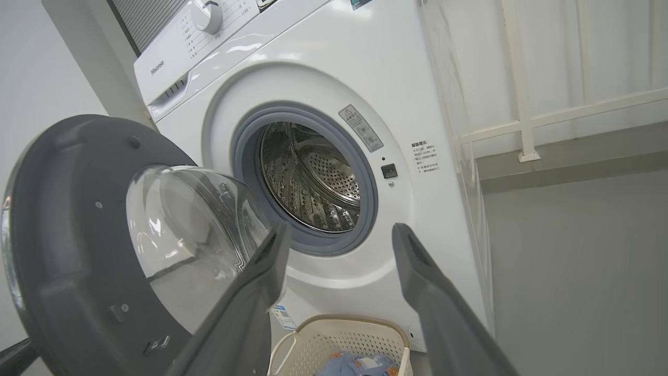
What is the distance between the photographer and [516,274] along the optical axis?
0.674 metres

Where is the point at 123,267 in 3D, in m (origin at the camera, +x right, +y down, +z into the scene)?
(-0.184, 0.070, 0.223)

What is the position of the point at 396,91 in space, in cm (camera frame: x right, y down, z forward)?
(8.2, -12.2, 32.3)

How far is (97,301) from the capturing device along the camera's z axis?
19.0cm

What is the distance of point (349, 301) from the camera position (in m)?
0.574

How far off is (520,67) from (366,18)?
911mm

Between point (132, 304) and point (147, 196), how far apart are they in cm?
11.8

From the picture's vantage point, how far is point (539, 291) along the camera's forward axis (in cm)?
60.3

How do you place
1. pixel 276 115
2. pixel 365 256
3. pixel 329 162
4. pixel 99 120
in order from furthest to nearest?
pixel 329 162 > pixel 365 256 > pixel 276 115 > pixel 99 120

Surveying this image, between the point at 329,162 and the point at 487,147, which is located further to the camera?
the point at 487,147

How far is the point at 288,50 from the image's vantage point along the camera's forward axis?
0.359 metres

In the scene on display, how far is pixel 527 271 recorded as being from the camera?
0.667 meters

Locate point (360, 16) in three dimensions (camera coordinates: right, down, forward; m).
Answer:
(0.034, -0.203, 0.299)

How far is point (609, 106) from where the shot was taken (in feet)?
2.850

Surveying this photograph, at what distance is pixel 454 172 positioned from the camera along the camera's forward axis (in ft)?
1.127

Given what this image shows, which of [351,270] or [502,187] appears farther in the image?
[502,187]

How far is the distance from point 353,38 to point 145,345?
37.9 cm

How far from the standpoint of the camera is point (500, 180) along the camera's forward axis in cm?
103.2

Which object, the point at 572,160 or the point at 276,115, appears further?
the point at 572,160

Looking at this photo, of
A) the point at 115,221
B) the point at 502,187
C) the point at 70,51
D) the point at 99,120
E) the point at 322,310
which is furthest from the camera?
the point at 70,51

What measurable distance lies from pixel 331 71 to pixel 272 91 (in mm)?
120

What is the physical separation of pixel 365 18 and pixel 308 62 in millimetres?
95

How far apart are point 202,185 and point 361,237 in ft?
0.949
